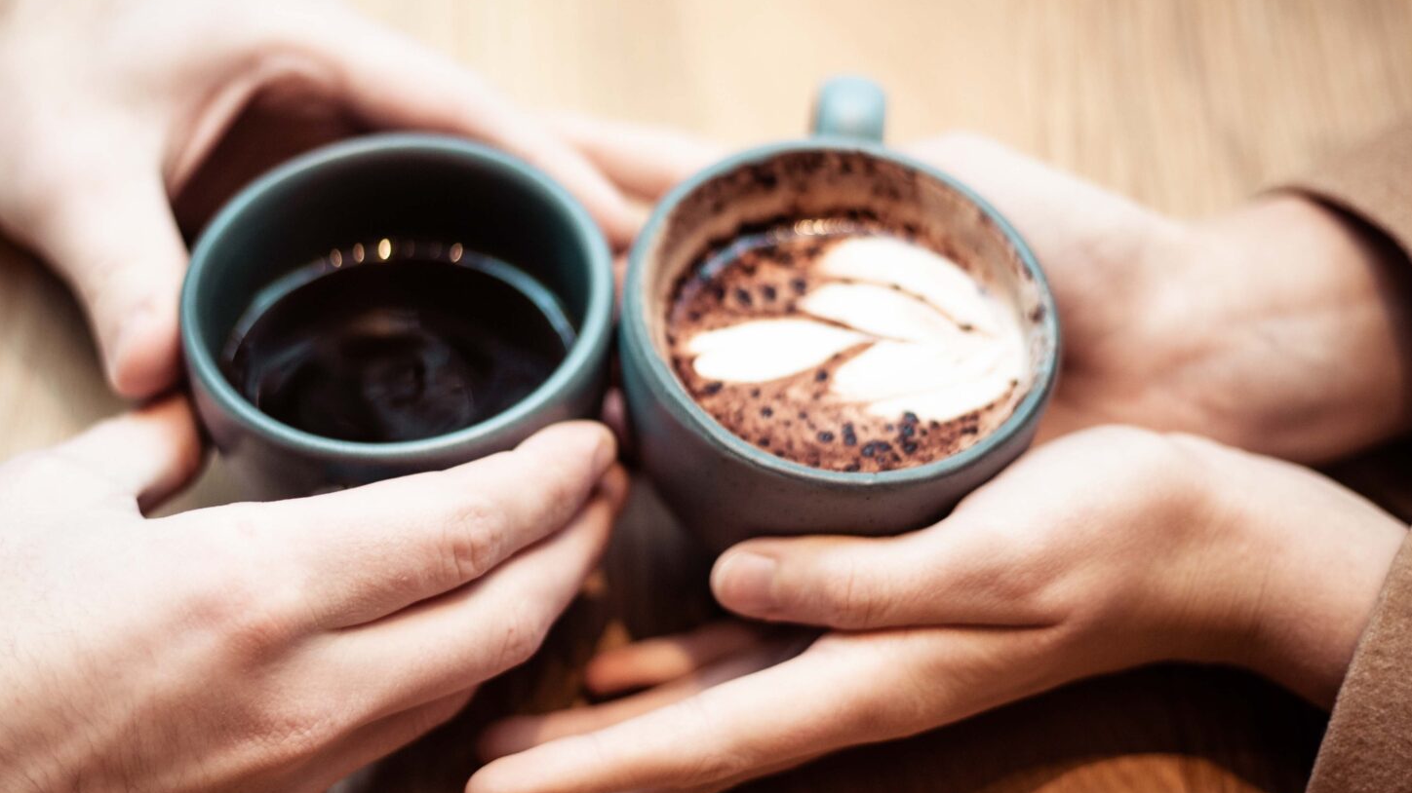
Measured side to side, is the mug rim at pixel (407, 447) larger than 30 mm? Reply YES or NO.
YES
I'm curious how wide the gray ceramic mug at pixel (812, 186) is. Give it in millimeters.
The gray ceramic mug at pixel (812, 186) is approximately 87 mm in width.
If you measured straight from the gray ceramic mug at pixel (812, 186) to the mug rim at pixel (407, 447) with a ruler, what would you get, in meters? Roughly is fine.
Measured point to point, the gray ceramic mug at pixel (812, 186) and the mug rim at pixel (407, 447) are 0.11 m apart.
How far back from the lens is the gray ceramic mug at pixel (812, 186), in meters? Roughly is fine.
The distance between the lens and the gray ceramic mug at pixel (812, 186) is 0.37 m.
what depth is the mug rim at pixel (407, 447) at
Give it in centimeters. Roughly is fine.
The mug rim at pixel (407, 447) lies at roughly 32 cm from the camera.
